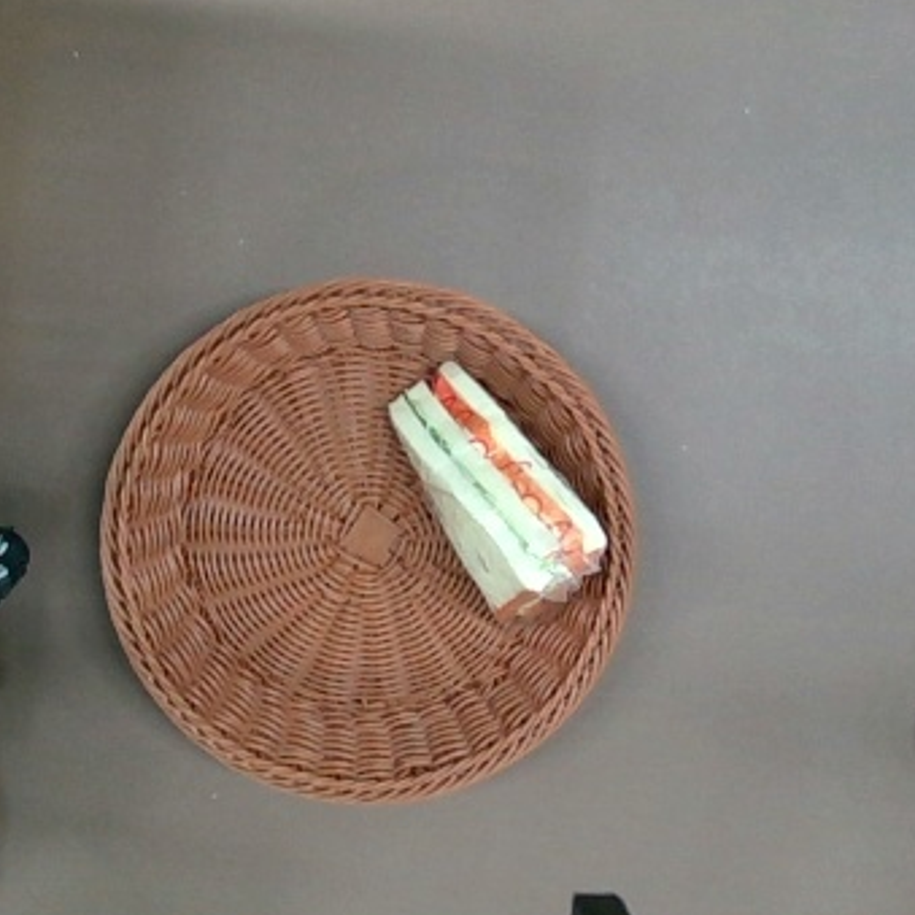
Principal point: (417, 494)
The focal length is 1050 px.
Using a camera-centered coordinate system with x right, y up, z forward, where is the sandwich, in metres?
(0.040, 0.002, 0.525)

